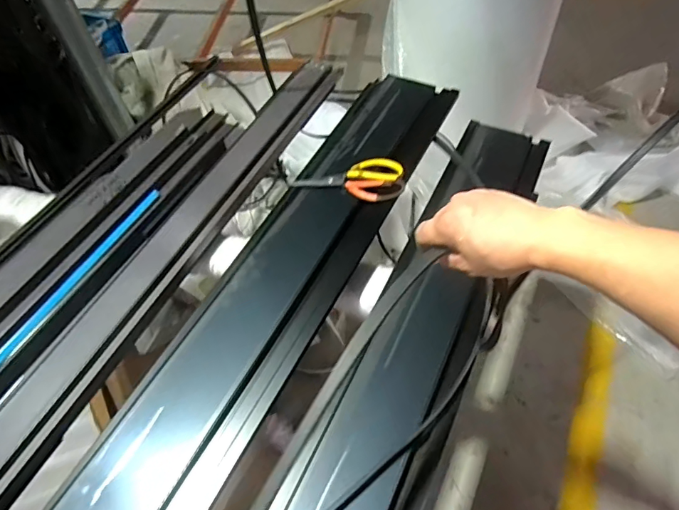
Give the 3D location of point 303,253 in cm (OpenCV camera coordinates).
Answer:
(-6.2, -0.2, 78.8)

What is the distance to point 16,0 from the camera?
1.272m

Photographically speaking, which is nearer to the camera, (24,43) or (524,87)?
(24,43)

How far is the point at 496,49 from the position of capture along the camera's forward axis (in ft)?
4.681

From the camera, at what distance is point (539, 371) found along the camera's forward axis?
1.540m

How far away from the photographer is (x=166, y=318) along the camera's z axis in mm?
1411

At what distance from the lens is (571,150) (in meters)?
2.142

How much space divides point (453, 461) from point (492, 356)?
1.226 feet

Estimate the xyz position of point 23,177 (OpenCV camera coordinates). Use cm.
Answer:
(-120.5, -29.8, 175.8)

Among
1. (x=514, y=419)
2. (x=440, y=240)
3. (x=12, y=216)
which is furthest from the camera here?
(x=514, y=419)

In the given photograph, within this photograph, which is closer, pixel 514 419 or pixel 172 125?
pixel 172 125

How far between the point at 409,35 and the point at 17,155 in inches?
58.28

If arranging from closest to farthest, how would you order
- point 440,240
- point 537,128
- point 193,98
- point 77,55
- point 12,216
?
point 440,240
point 12,216
point 77,55
point 193,98
point 537,128

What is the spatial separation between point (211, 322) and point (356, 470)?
30.2cm

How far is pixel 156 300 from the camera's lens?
0.794m

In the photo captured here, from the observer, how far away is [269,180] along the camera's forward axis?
1809 mm

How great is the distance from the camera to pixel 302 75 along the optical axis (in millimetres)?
1070

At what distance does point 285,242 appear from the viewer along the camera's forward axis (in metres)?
0.791

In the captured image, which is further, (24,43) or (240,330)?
(24,43)

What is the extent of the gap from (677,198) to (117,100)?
84.58 inches

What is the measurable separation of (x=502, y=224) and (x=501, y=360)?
1.266 meters

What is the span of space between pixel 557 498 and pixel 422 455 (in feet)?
3.257

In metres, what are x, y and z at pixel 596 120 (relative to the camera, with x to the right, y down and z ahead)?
(1.252, -0.654, 2.245)
